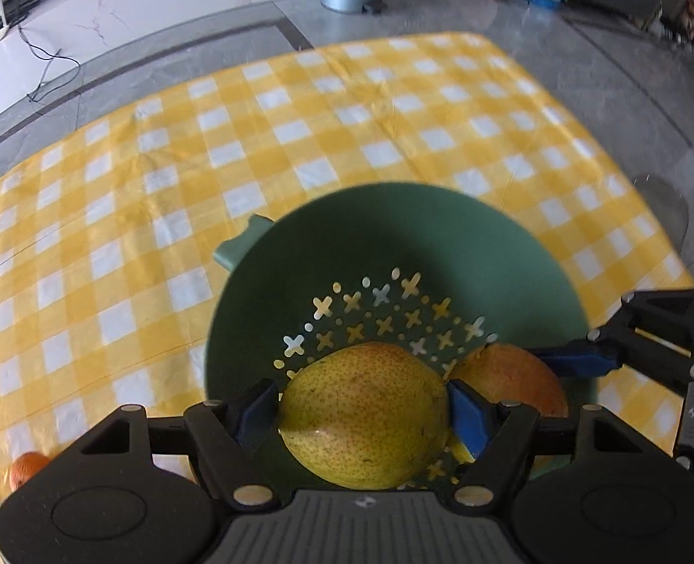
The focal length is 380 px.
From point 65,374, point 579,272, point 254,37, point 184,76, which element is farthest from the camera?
point 254,37

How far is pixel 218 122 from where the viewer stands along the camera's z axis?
326 mm

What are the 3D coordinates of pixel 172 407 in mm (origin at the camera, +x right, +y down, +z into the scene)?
(-116, 81, 219)

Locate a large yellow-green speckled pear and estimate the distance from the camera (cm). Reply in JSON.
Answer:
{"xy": [363, 413], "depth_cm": 12.2}

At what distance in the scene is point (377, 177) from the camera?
308 millimetres

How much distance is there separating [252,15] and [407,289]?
1.438m

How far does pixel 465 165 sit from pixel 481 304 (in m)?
0.147

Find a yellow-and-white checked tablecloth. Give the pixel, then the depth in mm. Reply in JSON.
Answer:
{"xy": [111, 212], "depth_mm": 278}

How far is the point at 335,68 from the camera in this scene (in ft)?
1.220

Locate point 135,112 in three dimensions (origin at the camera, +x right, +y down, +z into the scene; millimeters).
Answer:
(-230, -184, 330)

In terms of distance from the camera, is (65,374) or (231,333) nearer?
(231,333)

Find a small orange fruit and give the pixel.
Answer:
(27, 466)

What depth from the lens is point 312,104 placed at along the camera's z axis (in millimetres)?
342

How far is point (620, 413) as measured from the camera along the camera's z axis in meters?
0.234

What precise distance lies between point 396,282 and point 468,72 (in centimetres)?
31.2

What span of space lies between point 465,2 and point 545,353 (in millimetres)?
1908

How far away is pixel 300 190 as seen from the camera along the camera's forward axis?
29.6cm

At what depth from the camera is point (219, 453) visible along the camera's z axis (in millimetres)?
76

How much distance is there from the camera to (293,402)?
134mm

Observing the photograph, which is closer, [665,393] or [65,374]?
[65,374]
